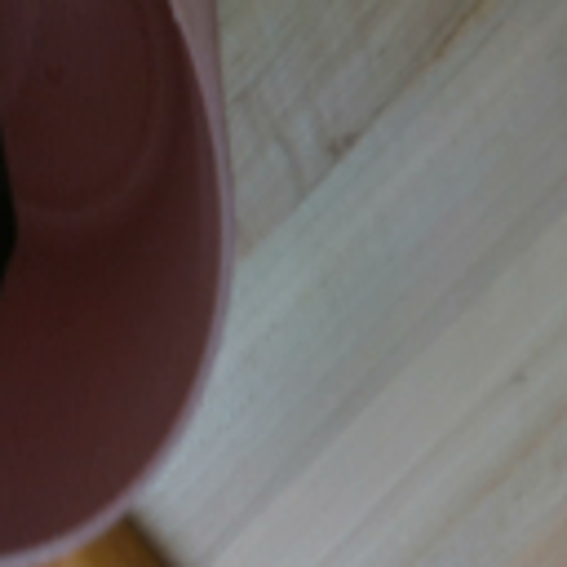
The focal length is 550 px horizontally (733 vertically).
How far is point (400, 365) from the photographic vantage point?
0.196 m

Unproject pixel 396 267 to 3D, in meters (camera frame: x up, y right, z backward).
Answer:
(0.004, 0.038, -0.184)

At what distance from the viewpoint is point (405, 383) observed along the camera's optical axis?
0.651ft

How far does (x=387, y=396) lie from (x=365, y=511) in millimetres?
38

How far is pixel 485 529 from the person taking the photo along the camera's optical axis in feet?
0.748

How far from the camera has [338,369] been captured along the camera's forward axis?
0.624 ft

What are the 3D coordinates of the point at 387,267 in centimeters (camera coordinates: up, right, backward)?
(0.4, 3.5, -18.3)

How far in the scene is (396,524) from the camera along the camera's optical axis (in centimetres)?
21.7

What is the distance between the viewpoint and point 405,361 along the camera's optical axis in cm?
19.5

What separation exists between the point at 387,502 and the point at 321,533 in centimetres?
2.7

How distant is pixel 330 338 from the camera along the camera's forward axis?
186mm

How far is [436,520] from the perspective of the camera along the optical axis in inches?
8.68

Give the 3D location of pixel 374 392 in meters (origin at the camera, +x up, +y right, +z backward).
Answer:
(-0.029, 0.033, -0.196)

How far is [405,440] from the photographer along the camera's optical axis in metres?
0.206
